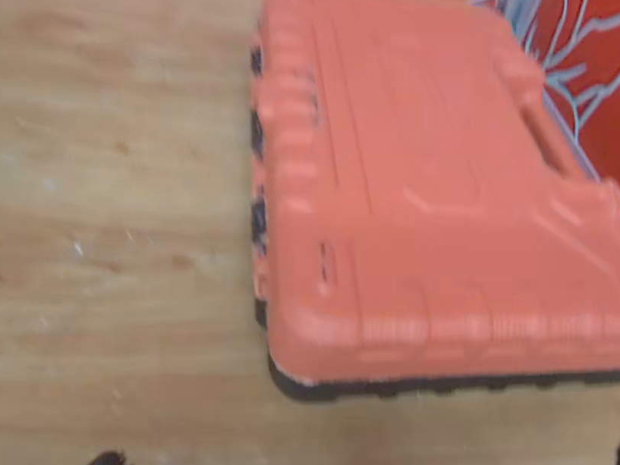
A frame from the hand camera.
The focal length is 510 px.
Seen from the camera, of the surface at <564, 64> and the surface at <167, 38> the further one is the surface at <564, 64>.
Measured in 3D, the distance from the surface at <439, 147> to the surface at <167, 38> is 22.7 cm.
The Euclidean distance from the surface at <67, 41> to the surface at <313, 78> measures 18.1 cm.
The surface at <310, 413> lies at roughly 22.0 cm from the camera.
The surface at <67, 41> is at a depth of 35.2 cm.
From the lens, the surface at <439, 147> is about 25.4 cm away.
